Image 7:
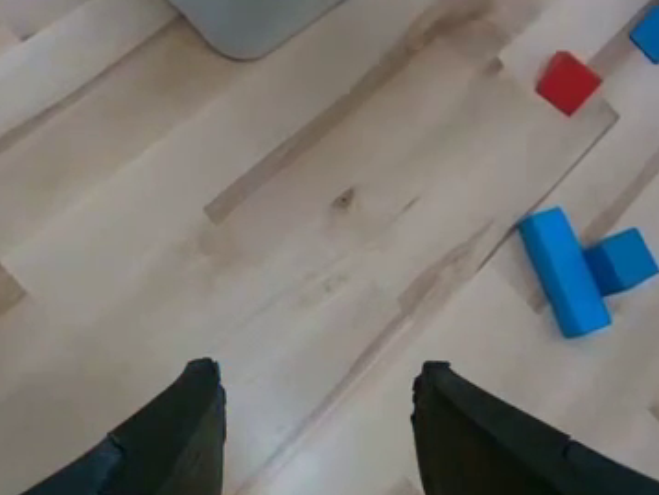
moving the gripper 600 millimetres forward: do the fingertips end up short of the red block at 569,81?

no

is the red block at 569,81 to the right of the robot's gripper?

yes

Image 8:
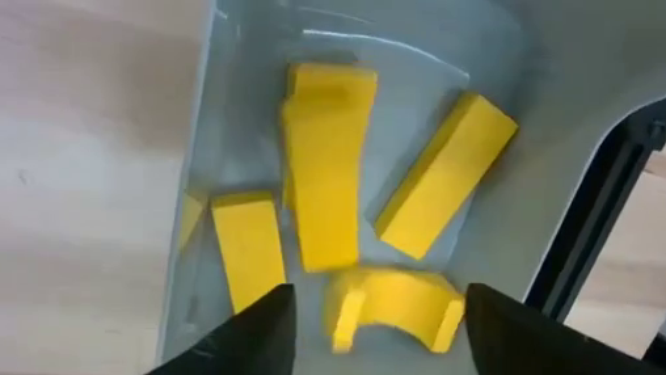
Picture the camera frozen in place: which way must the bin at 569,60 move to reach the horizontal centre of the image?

left

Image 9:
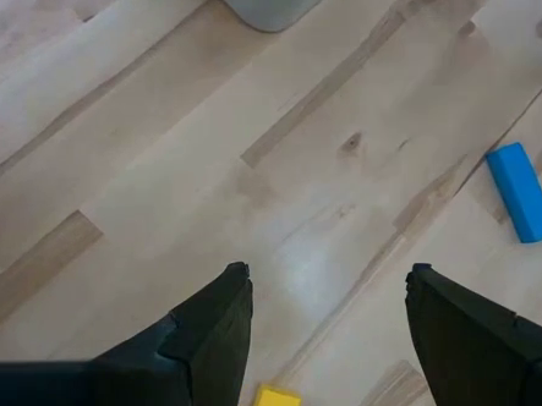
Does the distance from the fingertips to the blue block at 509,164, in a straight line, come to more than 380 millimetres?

no

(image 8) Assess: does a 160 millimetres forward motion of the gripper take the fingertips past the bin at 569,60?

yes

